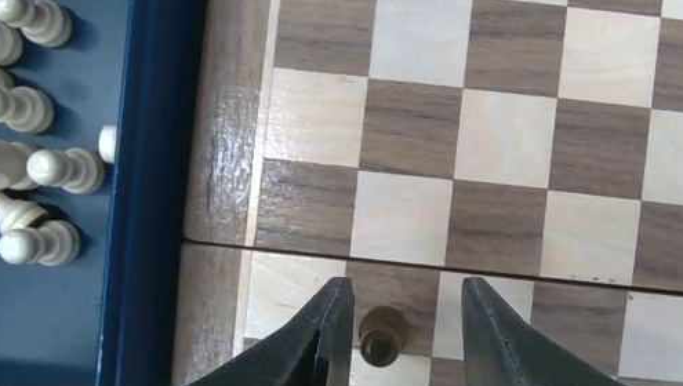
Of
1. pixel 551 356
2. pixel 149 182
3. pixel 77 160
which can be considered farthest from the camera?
pixel 77 160

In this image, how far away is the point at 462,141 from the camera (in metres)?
0.191

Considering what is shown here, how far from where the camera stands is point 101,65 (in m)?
0.230

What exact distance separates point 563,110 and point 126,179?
0.133 metres

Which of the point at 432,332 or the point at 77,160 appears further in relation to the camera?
the point at 77,160

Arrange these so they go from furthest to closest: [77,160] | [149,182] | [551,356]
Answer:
[77,160]
[149,182]
[551,356]

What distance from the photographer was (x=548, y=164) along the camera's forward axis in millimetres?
187

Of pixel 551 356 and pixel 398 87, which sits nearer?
pixel 551 356

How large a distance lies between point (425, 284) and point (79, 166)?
126 millimetres

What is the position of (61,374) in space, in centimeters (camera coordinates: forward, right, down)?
(23.0, -10.2, 6.7)

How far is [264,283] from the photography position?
7.76 inches

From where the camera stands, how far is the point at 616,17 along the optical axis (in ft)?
0.612

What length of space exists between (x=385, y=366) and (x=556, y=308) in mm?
58

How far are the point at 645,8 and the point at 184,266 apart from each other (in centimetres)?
17.1

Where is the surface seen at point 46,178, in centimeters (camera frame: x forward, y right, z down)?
(20.4, -9.4, -0.4)

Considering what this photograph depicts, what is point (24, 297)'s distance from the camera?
0.232m

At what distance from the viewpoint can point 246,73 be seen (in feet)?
0.655

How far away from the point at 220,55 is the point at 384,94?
0.054 m

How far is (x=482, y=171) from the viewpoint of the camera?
19.0 centimetres

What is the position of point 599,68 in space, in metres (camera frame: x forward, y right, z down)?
(0.187, 0.083, -0.040)

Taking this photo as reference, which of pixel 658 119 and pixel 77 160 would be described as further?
pixel 77 160

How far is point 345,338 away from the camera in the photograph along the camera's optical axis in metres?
0.124

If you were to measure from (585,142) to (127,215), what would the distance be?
0.140 m
